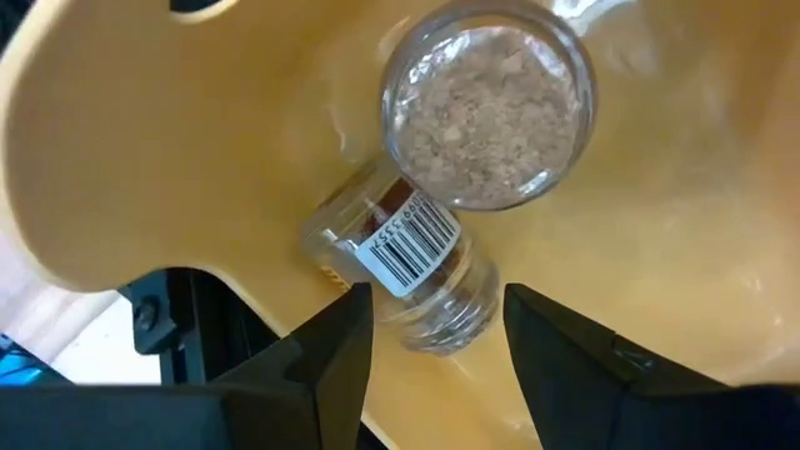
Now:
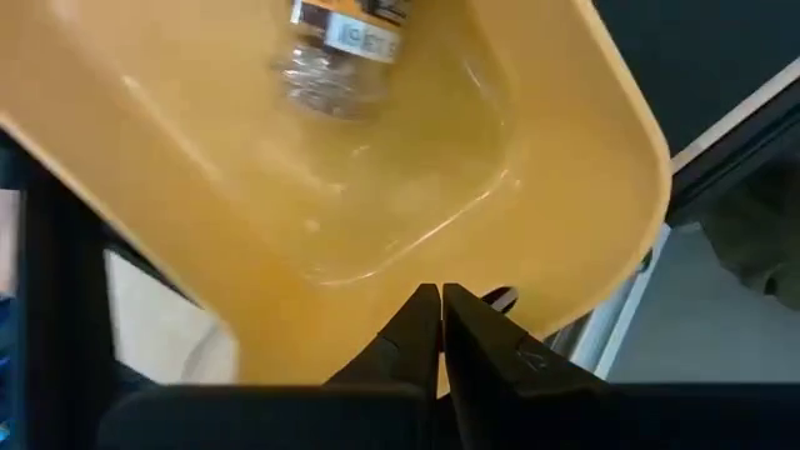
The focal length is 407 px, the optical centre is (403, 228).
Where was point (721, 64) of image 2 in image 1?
out of view
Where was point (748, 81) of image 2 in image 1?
out of view
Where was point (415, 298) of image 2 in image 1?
on the gripper
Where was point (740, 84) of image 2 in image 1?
out of view
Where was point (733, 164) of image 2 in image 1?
out of view
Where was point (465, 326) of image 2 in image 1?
on the gripper
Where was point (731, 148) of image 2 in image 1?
out of view
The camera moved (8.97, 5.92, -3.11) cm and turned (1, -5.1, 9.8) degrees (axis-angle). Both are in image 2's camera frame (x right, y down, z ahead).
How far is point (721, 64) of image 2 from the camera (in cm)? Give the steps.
In image 1: out of view, so can't triangulate
Depth by eye ≈ 14.7 cm
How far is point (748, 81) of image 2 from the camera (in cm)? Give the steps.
In image 1: out of view, so can't triangulate
Depth by eye ≈ 14.9 cm
